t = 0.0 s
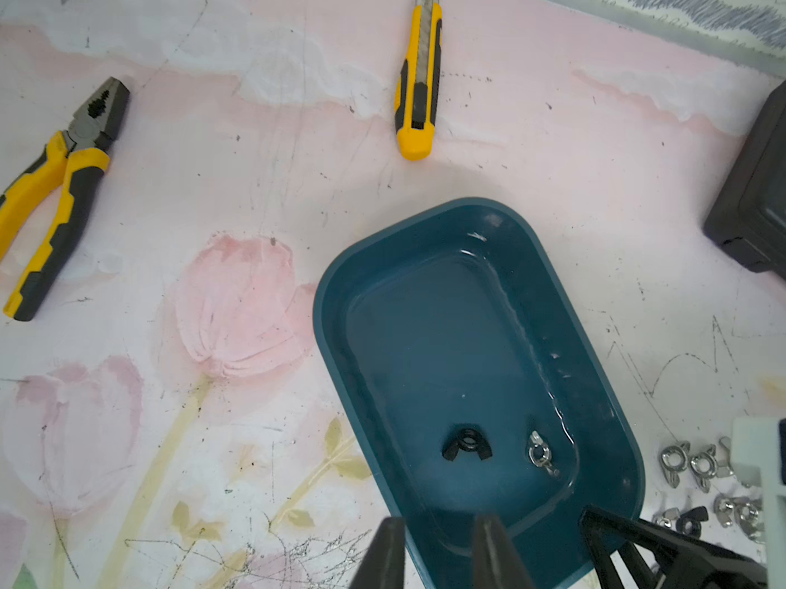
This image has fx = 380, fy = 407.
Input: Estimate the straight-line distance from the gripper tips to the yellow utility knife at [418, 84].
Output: about 13.0 inches
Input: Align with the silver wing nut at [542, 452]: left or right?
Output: right
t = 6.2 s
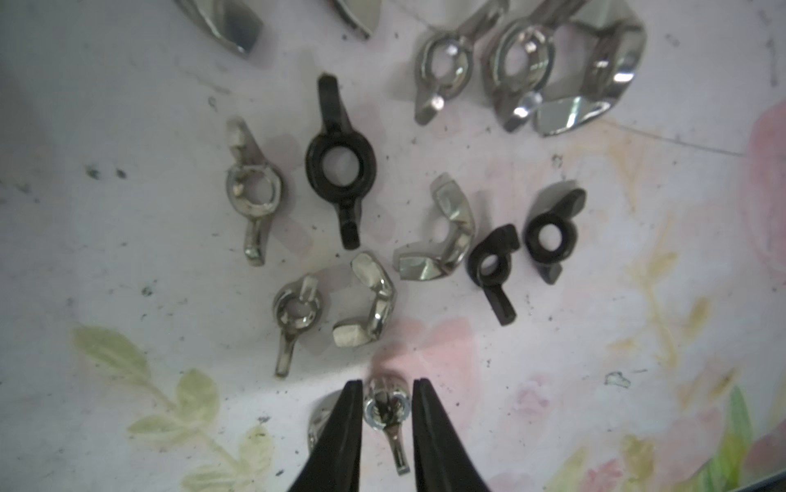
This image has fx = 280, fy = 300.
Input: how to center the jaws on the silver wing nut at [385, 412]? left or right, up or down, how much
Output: 0.1 inches left, 0.7 inches down
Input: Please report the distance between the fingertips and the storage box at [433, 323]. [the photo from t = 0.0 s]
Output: about 8.8 inches
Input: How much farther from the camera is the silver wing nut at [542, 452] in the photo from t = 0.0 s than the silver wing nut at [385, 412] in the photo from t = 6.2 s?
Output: 7.9 inches
